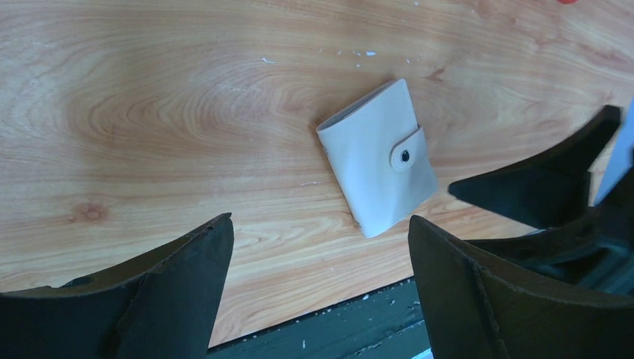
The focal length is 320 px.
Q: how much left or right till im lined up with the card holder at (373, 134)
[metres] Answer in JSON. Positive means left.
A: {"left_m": -0.037}
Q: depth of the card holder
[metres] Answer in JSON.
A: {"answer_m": 0.229}
